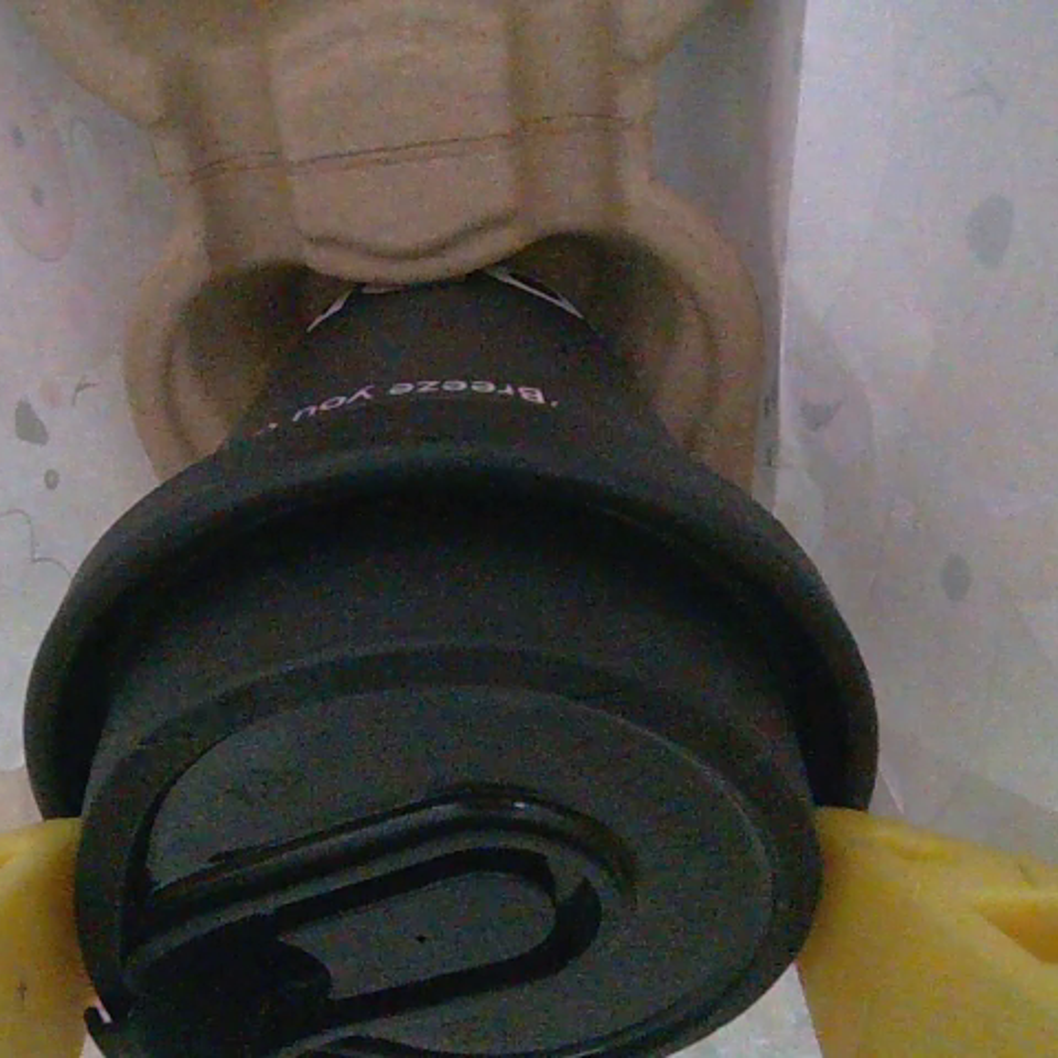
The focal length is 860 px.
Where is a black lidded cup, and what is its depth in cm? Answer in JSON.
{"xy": [459, 640], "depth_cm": 6.6}
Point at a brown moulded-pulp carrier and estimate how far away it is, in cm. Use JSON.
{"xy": [393, 133], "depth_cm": 12.4}
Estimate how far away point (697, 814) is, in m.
0.075
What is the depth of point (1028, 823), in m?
0.174
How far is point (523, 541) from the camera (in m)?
0.075
